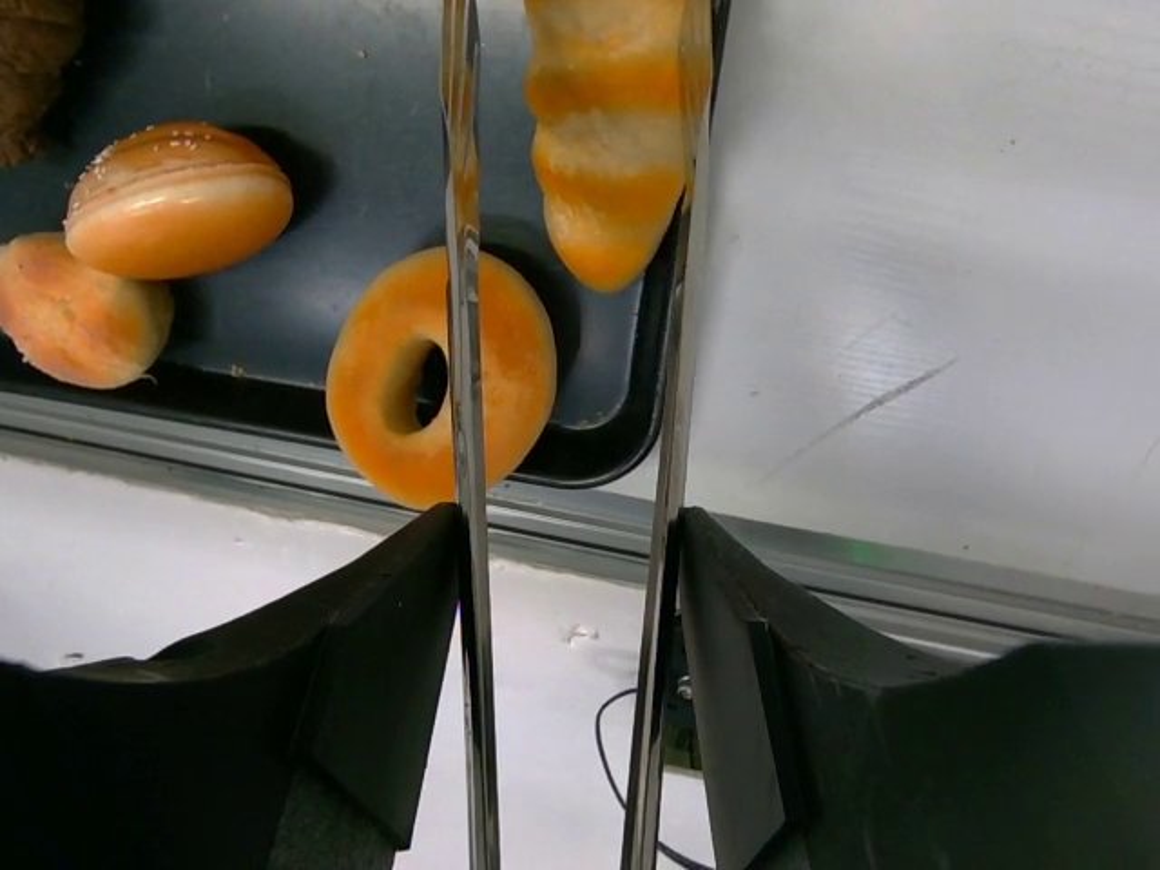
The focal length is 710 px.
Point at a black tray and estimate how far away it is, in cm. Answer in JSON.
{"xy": [328, 82], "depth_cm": 25.3}
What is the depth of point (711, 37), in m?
0.202
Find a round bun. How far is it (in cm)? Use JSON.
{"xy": [178, 200], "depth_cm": 23.2}
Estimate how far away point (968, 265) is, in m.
0.247
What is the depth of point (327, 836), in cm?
7.9
